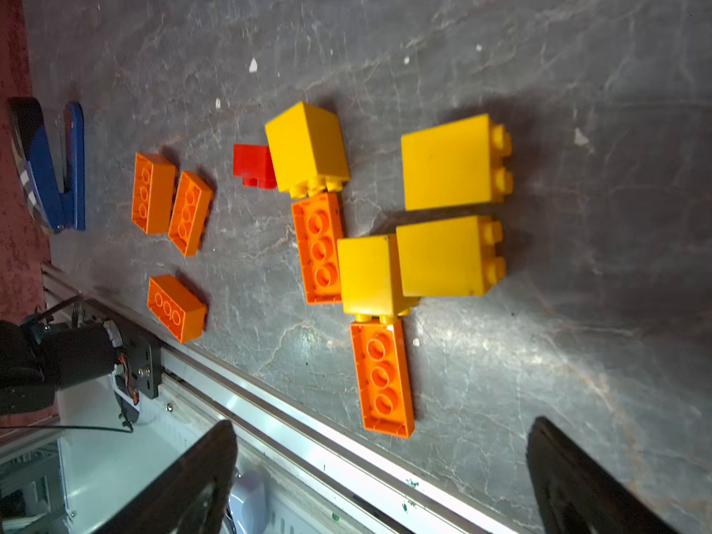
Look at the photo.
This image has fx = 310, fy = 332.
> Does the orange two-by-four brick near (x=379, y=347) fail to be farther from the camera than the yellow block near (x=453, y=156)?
no
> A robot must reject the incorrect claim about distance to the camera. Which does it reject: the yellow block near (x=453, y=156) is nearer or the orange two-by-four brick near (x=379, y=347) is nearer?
the orange two-by-four brick is nearer
